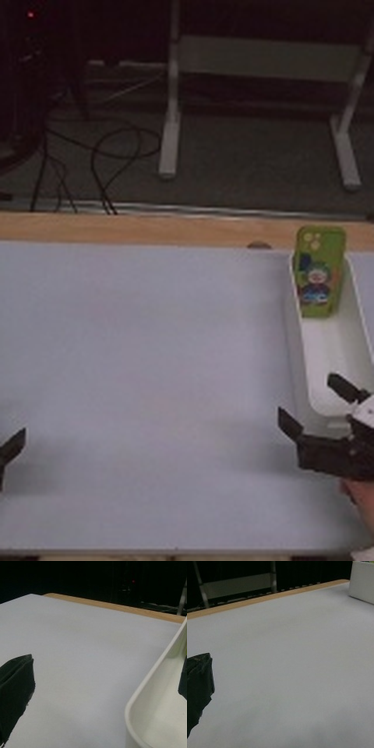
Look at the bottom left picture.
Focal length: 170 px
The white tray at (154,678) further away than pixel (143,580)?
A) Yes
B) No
B) No

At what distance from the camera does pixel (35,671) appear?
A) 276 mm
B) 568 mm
A) 276 mm

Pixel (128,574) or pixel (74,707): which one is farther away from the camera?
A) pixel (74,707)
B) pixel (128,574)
B) pixel (128,574)

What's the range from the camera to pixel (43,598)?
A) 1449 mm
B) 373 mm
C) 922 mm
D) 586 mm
D) 586 mm

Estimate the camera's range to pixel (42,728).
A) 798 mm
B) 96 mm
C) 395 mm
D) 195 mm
D) 195 mm

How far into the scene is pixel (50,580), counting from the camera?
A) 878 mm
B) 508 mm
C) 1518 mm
C) 1518 mm

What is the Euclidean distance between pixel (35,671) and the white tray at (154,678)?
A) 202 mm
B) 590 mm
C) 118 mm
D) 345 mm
A) 202 mm

